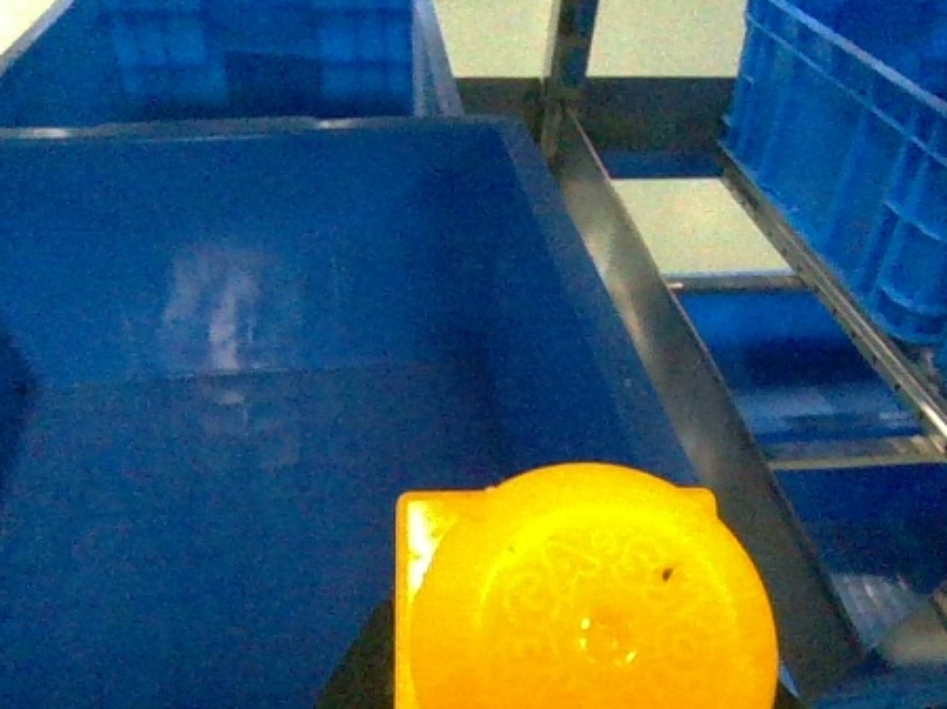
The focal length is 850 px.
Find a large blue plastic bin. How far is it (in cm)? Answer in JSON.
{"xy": [129, 49], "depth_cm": 82.8}
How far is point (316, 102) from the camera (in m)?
0.871
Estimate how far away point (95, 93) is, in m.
0.768
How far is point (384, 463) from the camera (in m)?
0.517
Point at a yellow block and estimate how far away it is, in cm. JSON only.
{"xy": [588, 636], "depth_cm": 6.3}
